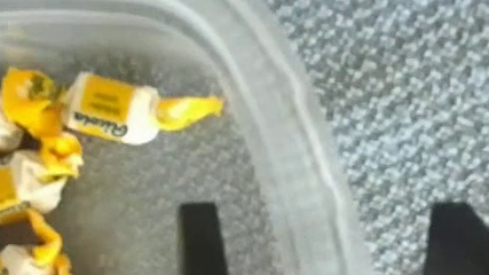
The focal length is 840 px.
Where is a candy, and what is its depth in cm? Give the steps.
Location: (113, 110)
Edge pixels: (63, 99), (191, 124)
Size in pixels = sqrt((191 - 63)^2 + (124 - 99)^2) = 130 px
Physical size ≈ 3.2 cm
Distance = focal length * physical size / size in pixels = 840 * 3.2 / 130 = 20.7 cm
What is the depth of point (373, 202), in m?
0.204
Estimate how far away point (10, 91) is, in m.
0.209
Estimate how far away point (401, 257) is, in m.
0.203
